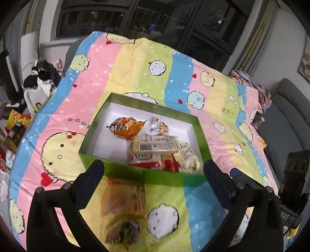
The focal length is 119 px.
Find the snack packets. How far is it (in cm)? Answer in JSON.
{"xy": [155, 148], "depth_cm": 25.0}
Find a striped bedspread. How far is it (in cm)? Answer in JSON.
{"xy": [124, 71], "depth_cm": 42.0}
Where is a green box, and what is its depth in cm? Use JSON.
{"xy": [144, 175], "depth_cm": 19.6}
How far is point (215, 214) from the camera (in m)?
0.207
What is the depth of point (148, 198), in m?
0.212
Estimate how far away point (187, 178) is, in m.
0.209
